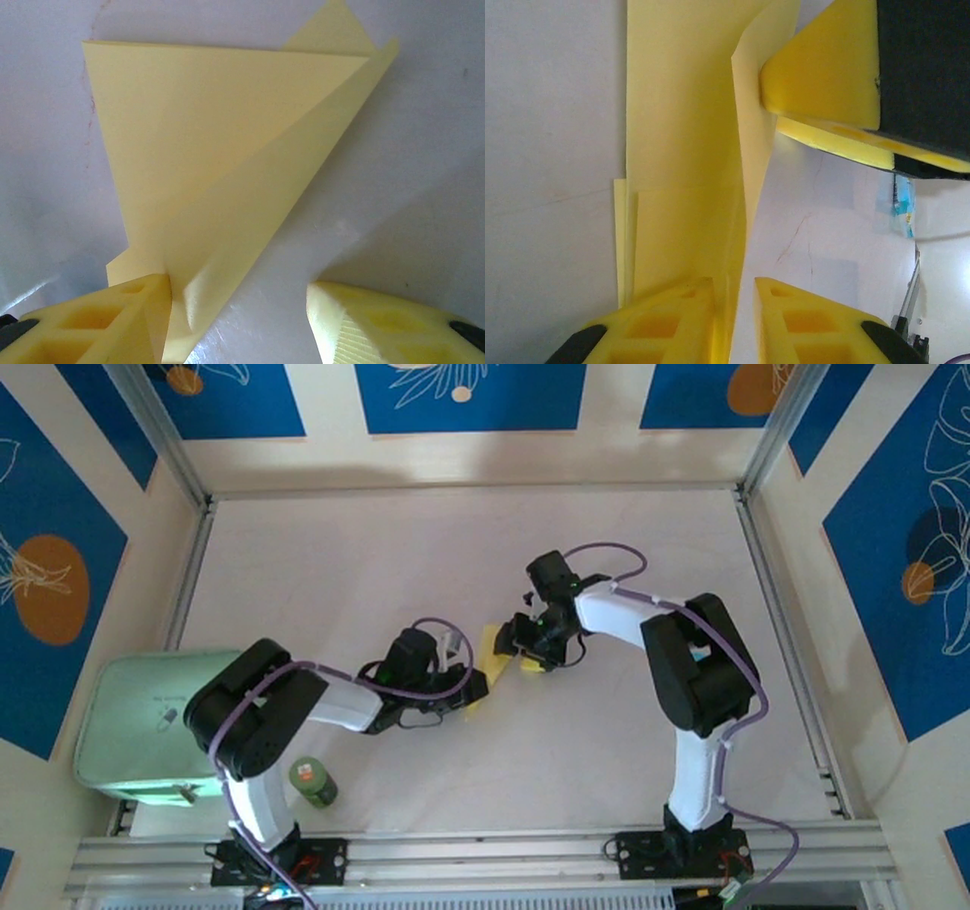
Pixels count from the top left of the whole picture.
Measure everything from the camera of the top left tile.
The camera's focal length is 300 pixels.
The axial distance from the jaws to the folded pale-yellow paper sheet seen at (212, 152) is 0.4 in.
